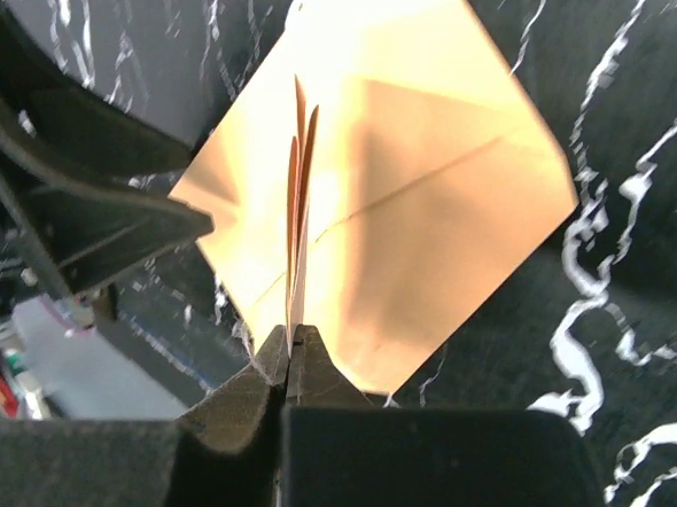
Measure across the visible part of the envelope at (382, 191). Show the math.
True span ≈ 15.0 cm
Edges: (258, 71), (489, 294)
Span in pixels = sqrt((489 - 258)^2 + (294 - 71)^2) = 321 px
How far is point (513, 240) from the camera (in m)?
0.189
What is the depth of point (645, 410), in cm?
18.1
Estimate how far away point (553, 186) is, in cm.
17.1
